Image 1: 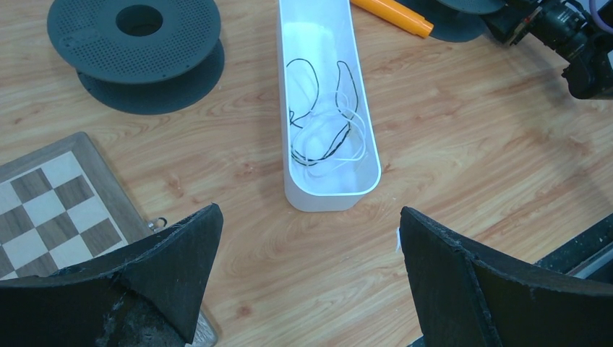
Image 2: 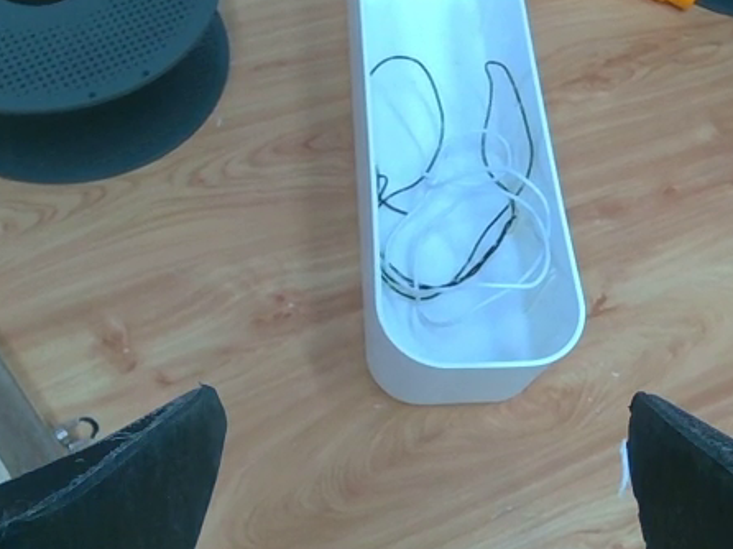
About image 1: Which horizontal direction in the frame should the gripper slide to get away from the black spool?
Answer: Right.
